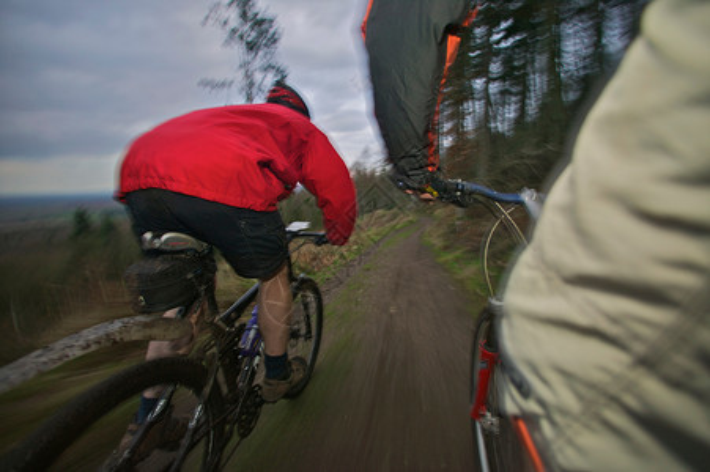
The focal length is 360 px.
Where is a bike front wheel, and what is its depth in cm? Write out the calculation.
Location: (306, 328)
Edges: (299, 394), (309, 277)
Size in the image = sqrt((309 - 299)**2 + (394 - 277)**2) = 117 px
Real size ~ 68.6 cm
Distance from the camera = focal length * real size / size in the image = 360 * 68.6 / 117 = 211.1 cm
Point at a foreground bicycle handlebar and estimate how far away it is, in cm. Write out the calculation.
Location: (487, 194)
Edges: (436, 189), (542, 202)
Size in the image = sqrt((542 - 436)**2 + (202 - 189)**2) = 107 px
Real size ~ 35.8 cm
Distance from the camera = focal length * real size / size in the image = 360 * 35.8 / 107 = 120.4 cm
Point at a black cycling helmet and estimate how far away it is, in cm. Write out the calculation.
Location: (287, 98)
Edges: (271, 88), (309, 112)
Size in the image = sqrt((309 - 271)**2 + (112 - 88)**2) = 45 px
Real size ~ 20.7 cm
Distance from the camera = focal length * real size / size in the image = 360 * 20.7 / 45 = 165.6 cm
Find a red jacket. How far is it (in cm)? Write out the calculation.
Location: (243, 161)
Edges: (133, 145), (350, 180)
Size in the image = sqrt((350 - 133)**2 + (180 - 145)**2) = 220 px
Real size ~ 79.3 cm
Distance from the camera = focal length * real size / size in the image = 360 * 79.3 / 220 = 129.8 cm
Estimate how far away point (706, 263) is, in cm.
42.6
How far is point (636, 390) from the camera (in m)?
0.461
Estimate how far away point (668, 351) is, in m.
0.444
